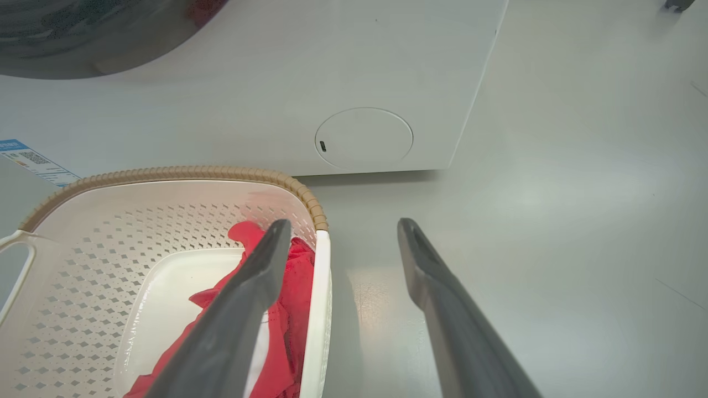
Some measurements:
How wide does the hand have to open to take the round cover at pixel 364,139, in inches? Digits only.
4.5
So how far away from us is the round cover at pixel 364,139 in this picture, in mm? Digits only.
322
